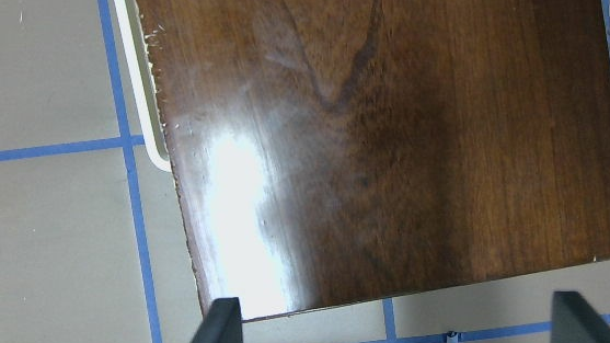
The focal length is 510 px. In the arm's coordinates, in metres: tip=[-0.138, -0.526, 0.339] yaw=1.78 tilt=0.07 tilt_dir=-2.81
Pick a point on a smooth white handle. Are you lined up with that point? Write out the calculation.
Smooth white handle: pixel (151, 127)
Spot straight below the gripper: (378, 212)
Error right in the picture ≈ -0.168 m
Error up in the picture ≈ 0.049 m
Picture right, in the arm's axes = (cos(yaw), sin(yaw)) = (cos(1.78), sin(1.78)) = (-0.208, 0.978)
Picture up, in the arm's axes = (-sin(yaw), cos(yaw)) = (-0.978, -0.208)
Move = error right × picture right + error up × picture up = -0.168 × (-0.208, 0.978) + 0.049 × (-0.978, -0.208) = (-0.013, -0.174) m
Goal = tip + move = (-0.138, -0.526) + (-0.013, -0.174) = (-0.151, -0.700) m
Length of the move = √((-0.013)² + (-0.174)²) = 0.174 m
Lined up (within 0.02 m)? 0.174 ≥ 0.02, so no
